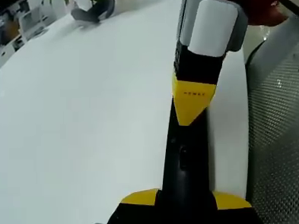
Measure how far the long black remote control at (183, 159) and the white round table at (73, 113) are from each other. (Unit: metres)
About 0.166 metres.
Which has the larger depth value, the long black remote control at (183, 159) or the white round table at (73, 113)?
The white round table.
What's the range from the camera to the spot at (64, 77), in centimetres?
About 28.2 centimetres.
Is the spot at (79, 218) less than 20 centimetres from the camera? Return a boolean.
True
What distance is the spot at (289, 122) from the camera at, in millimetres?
About 109 millimetres.
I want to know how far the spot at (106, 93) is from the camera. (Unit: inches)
About 8.8 inches.
